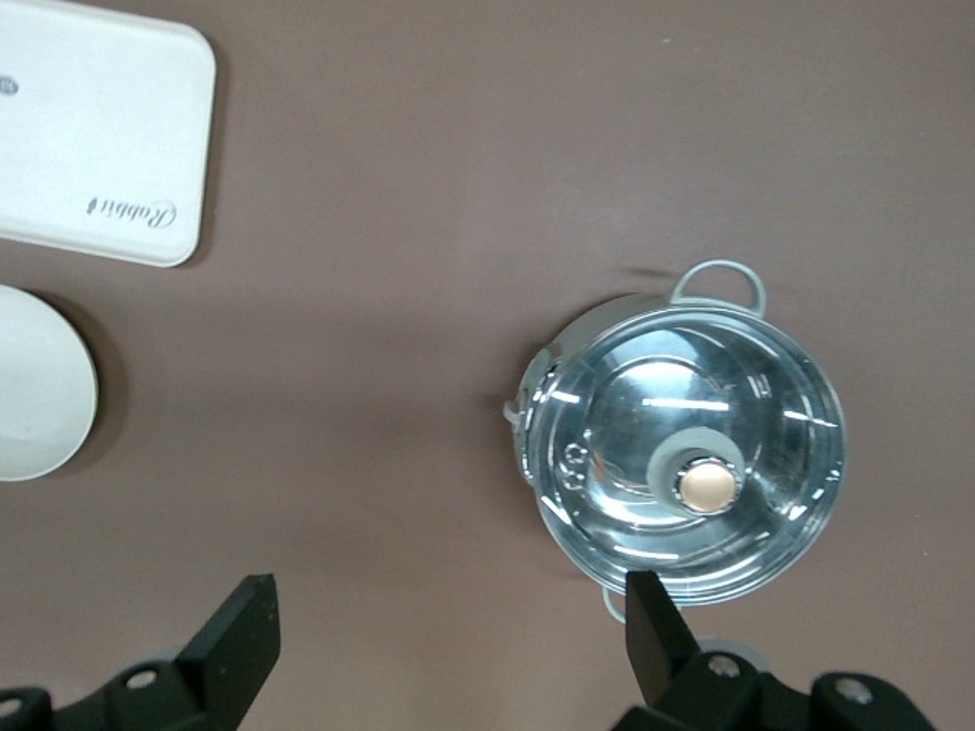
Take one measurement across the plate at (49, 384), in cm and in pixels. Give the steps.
True span ≈ 16.8 cm
Edges: (48, 306), (48, 472)
Span in the image = 472 - 306 = 166 px
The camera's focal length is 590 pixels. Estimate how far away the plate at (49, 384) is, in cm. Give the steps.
Distance = focal length * true span / span in the image = 590 * 16.8 / 166 = 59.7 cm
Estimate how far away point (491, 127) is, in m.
0.546
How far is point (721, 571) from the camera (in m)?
0.479
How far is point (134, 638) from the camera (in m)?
0.647
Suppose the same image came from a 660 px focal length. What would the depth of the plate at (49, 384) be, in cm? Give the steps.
Distance = focal length * true span / span in the image = 660 * 16.8 / 166 = 66.8 cm
